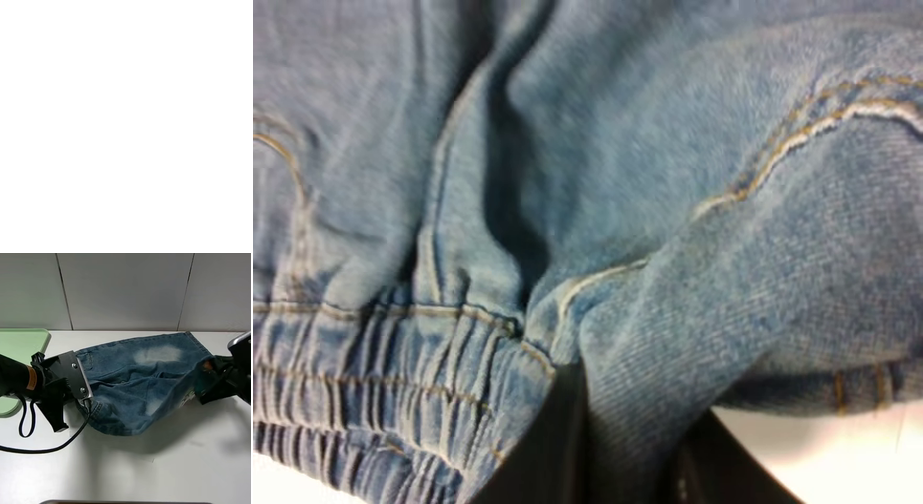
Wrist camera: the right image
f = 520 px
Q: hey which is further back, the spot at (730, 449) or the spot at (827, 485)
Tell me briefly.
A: The farther one is the spot at (827, 485).
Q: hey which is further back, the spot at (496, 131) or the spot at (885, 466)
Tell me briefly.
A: The farther one is the spot at (496, 131).
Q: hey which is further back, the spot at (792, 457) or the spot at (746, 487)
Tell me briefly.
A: The farther one is the spot at (792, 457).
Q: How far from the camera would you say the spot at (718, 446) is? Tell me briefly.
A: 0.072 meters or so.
